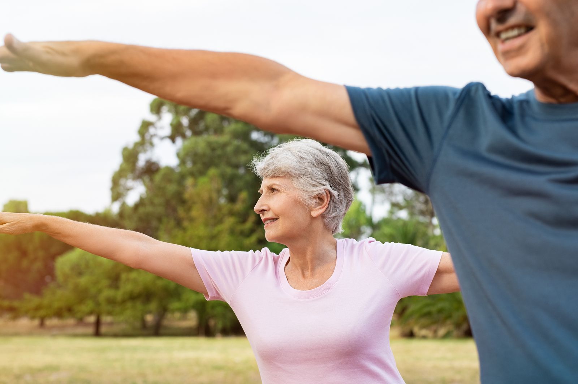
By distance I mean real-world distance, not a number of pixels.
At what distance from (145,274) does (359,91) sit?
18.5m

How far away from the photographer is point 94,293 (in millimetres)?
19219

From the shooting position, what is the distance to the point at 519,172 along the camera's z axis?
0.99m

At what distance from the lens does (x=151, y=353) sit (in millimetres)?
12453

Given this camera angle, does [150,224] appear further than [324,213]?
Yes

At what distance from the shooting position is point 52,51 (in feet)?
3.38

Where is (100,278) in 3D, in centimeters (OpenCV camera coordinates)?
(-588, 270, 1945)

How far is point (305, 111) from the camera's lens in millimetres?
1027

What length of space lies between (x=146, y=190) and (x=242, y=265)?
77.6ft

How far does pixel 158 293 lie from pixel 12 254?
330 inches

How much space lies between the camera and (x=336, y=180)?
2.85 m

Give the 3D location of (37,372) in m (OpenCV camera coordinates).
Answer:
(-4.15, 2.98, 10.29)

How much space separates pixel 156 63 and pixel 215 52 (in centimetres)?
10

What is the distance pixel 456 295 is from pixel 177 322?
10.4 meters

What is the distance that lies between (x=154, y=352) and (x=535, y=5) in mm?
12637

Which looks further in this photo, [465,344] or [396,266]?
[465,344]

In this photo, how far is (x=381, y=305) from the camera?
2.43 metres

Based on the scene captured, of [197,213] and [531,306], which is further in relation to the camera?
[197,213]

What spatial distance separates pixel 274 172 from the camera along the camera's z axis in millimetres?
2738

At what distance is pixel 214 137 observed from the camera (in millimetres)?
24281

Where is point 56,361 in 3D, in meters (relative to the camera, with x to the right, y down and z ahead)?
(-4.36, 3.17, 11.70)

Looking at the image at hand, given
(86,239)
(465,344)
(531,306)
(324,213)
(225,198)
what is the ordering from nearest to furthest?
(531,306) → (86,239) → (324,213) → (465,344) → (225,198)

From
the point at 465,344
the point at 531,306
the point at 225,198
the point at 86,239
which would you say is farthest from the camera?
the point at 225,198
